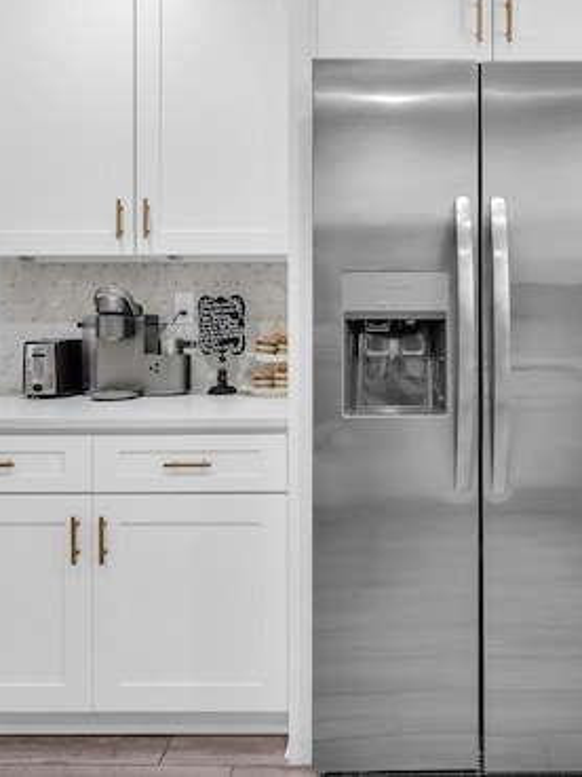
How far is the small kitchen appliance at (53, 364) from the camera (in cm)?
265.8
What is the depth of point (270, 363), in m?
2.695
